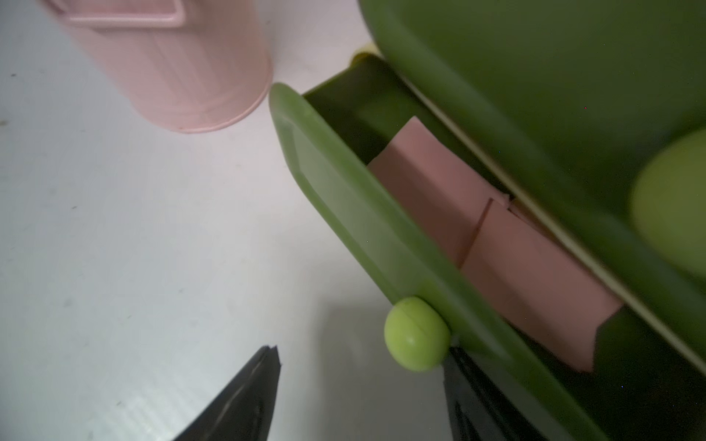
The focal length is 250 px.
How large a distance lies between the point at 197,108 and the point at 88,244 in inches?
3.43

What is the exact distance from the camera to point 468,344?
7.7 centimetres

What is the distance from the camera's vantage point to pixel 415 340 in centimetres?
8.0

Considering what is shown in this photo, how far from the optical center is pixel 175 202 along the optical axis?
0.139m

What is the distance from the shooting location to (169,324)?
0.399ft

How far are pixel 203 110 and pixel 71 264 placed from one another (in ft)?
0.324

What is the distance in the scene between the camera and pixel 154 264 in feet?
0.423

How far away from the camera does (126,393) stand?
11.2 centimetres

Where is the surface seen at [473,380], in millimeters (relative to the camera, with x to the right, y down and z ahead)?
(36, 45, 75)

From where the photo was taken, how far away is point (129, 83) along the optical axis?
0.123 m

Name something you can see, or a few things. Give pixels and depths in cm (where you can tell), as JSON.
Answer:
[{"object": "bottom drawer", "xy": [362, 214]}, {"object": "sticky notes", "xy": [515, 275]}, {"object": "knob", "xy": [416, 334], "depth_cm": 8.0}]

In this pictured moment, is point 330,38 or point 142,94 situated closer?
point 142,94

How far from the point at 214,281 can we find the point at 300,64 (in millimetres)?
143

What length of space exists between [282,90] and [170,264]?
105 millimetres

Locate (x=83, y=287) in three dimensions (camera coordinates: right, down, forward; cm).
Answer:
(-13.5, 3.2, 12.3)

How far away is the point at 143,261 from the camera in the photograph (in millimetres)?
129

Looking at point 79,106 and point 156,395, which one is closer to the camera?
point 156,395

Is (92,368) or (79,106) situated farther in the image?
(79,106)
